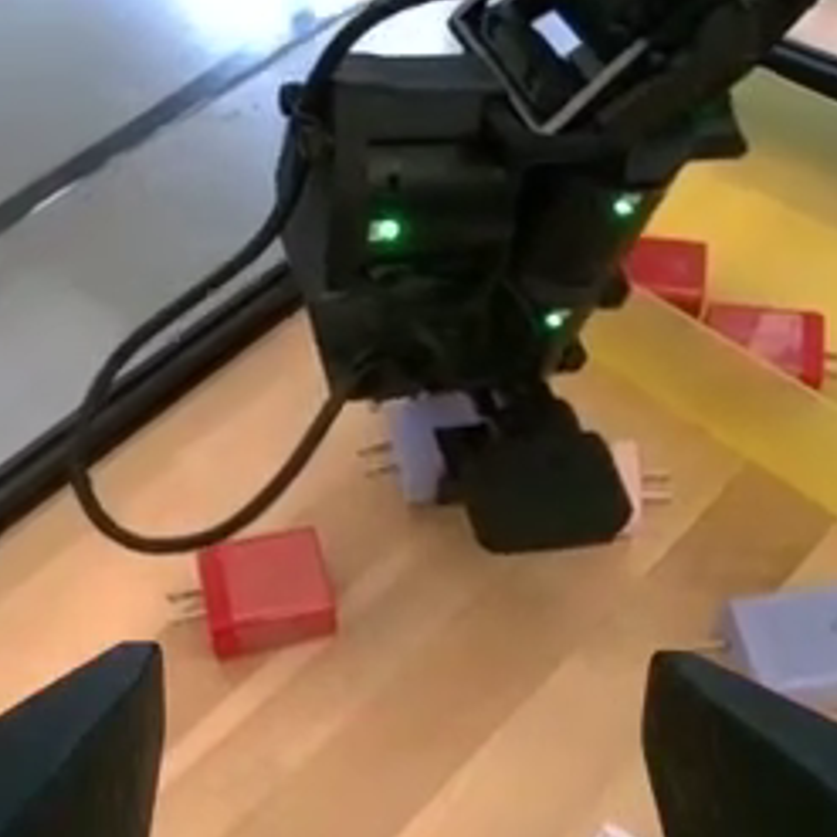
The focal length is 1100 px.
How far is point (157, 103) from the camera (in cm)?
221.4
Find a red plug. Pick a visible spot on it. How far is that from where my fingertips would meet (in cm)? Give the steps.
Where the fingertips would meet: at (399, 693), depth ≈ 11.0 cm
Red plug: at (262, 574), depth ≈ 47.7 cm
Ahead = object depth − fingertip depth = 47.7 − 11.0 = 36.7 cm
Right of the fingertips ≈ -2.5 cm
Down from the fingertips ≈ 1.2 cm
Total distance = √(ahead² + right² + down²) = √(36.7² + (-2.5)² + 1.2²) = 36.8 cm
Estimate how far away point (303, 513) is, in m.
0.529
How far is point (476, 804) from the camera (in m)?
0.435
